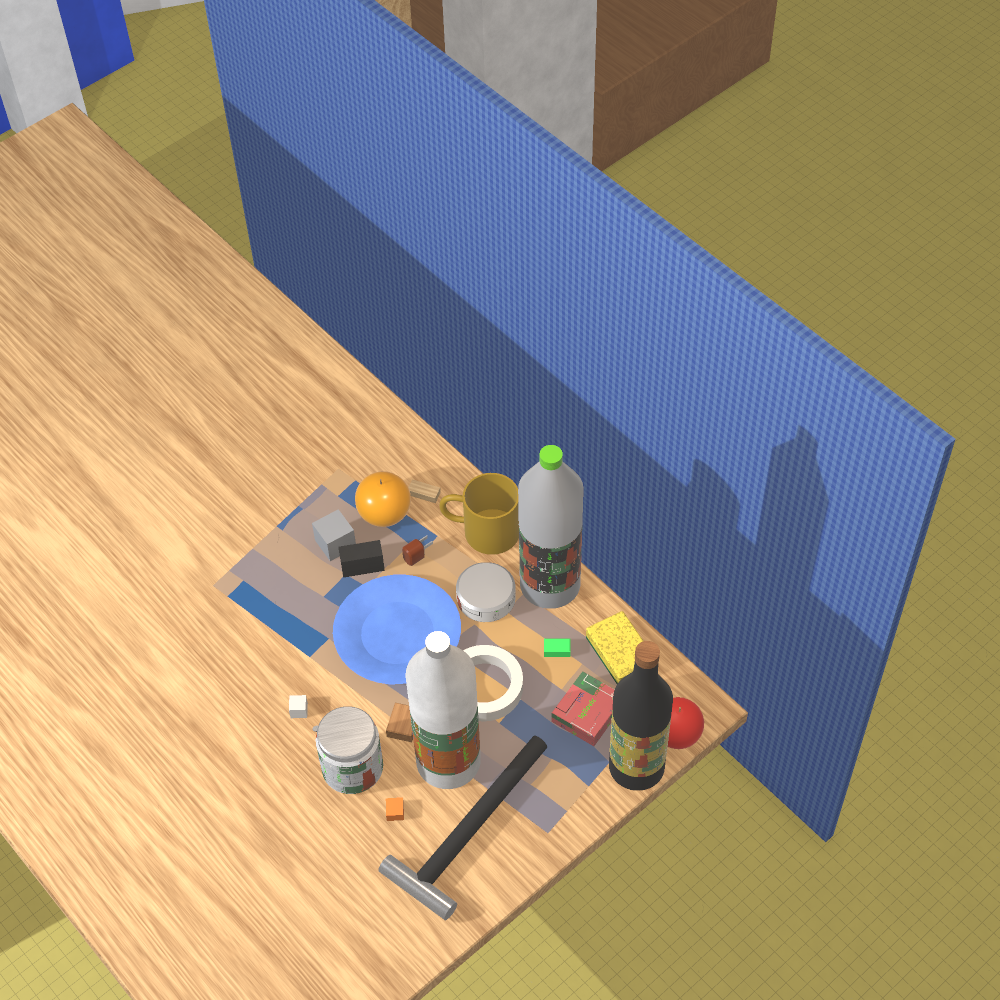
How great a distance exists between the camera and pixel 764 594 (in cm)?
291.5

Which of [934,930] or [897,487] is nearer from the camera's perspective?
[897,487]

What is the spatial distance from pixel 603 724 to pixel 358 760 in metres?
0.34

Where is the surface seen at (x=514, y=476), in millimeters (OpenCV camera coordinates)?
(28, -45, 3429)

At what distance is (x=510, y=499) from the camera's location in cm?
263.1

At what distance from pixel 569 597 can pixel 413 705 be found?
391 millimetres

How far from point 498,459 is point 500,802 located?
45.87 inches

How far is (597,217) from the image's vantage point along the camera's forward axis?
2650 millimetres

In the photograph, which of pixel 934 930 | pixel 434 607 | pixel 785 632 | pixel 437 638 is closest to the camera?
pixel 437 638

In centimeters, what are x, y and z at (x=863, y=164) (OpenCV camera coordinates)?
(87.1, -80.4, 429.3)

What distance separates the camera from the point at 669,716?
7.468 feet

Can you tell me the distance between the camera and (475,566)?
8.449 ft

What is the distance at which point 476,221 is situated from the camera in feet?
9.70

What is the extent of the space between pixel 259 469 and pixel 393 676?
432 mm

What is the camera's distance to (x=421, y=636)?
254.5cm

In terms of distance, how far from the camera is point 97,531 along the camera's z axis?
2667 millimetres

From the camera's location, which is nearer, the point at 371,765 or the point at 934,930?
the point at 371,765
